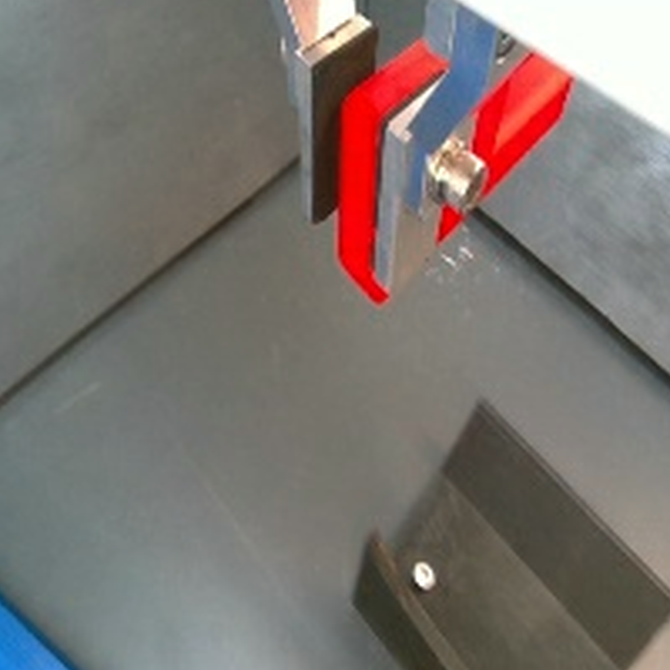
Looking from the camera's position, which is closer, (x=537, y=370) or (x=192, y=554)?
(x=192, y=554)

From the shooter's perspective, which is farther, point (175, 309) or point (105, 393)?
point (175, 309)

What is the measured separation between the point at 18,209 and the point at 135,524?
158 millimetres

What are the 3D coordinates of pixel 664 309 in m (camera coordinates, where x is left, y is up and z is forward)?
(-0.217, 0.012, 0.344)

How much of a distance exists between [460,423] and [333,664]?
0.433ft

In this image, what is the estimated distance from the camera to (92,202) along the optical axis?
0.333 m

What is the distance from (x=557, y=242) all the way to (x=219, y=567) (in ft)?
0.915

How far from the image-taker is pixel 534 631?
0.272 m

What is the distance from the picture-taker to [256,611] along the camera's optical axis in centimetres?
27.5

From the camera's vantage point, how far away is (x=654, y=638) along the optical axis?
0.280m

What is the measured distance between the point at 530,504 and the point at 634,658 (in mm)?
73

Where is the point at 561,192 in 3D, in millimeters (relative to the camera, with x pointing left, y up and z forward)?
(-161, 76, 372)

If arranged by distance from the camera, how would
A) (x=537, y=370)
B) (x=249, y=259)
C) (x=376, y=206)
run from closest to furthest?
(x=376, y=206), (x=537, y=370), (x=249, y=259)

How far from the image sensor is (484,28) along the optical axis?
0.299 feet

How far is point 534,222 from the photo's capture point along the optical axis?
1.249ft

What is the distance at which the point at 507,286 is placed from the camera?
37.9 cm

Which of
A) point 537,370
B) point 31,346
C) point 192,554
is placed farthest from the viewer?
point 537,370

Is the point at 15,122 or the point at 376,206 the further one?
the point at 15,122

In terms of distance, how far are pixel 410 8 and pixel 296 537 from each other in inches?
12.63

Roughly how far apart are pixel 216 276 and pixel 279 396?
86 mm

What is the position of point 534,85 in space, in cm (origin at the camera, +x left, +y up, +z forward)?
(-6.1, 5.7, 15.9)

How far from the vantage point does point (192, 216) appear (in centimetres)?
37.0

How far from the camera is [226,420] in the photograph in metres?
0.322
